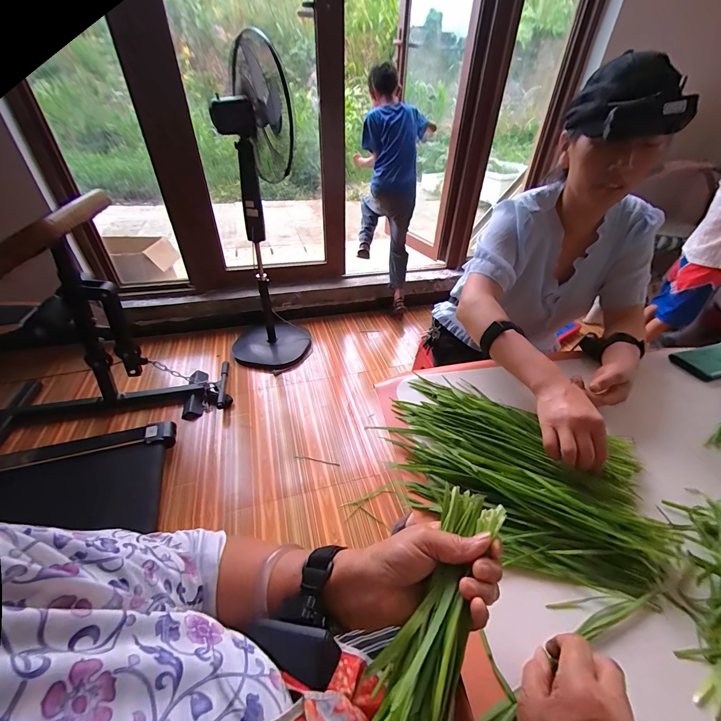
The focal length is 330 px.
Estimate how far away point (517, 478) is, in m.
0.44
